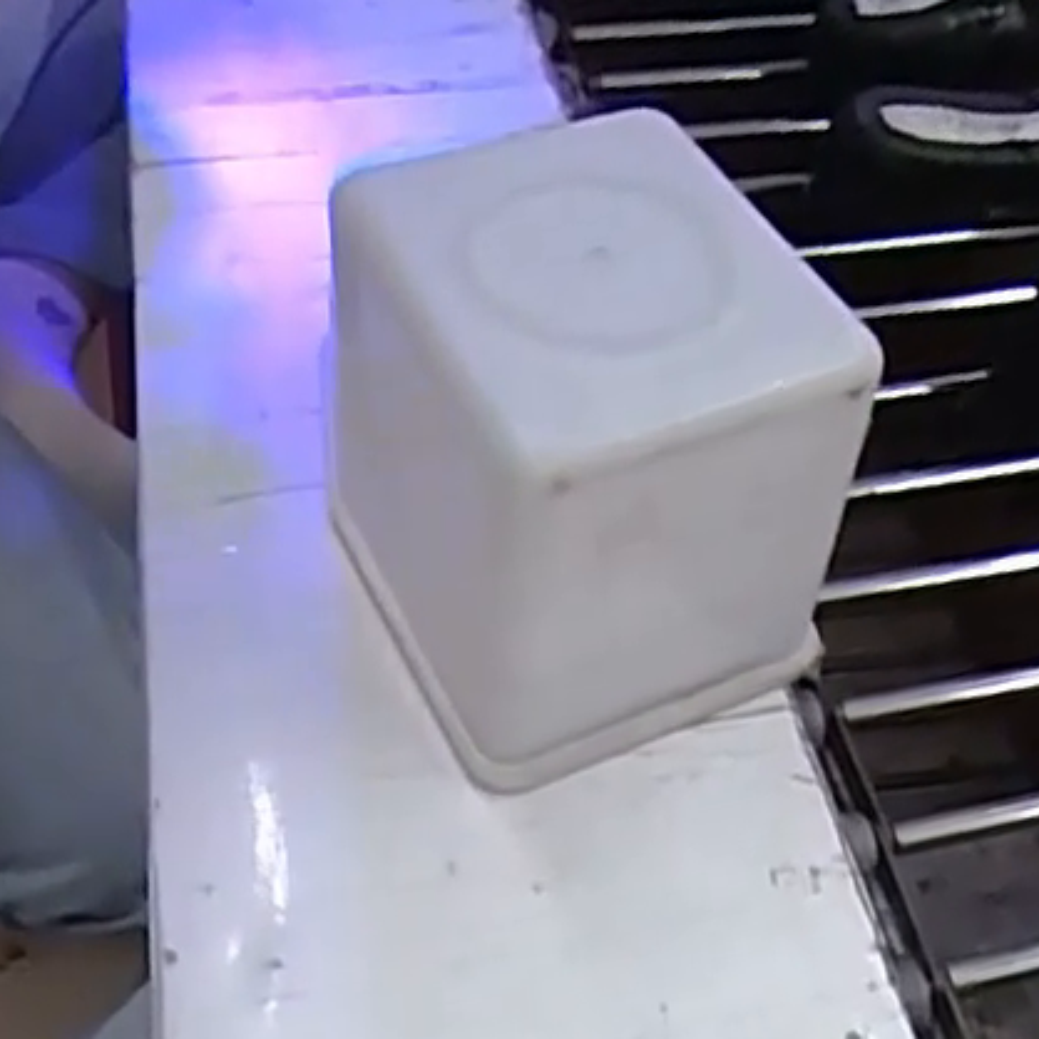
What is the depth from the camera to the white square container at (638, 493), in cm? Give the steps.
Opposite edges: (591, 118), (591, 766)
Physical span parallel to the image plane ≈ 22.3 cm
Span in the image = 766 - 118 = 648 px
Focal length ≈ 1450 px
Depth = focal length * physical span / span in the image = 1450 * 22.3 / 648 = 49.9 cm
